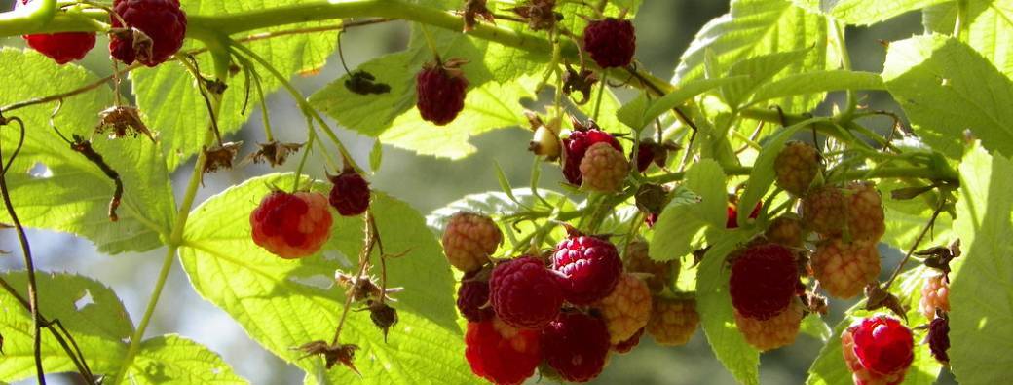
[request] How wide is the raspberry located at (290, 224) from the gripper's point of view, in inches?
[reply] Close to 0.7 in.
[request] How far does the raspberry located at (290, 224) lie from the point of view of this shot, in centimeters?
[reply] It's about 44.1 cm away.
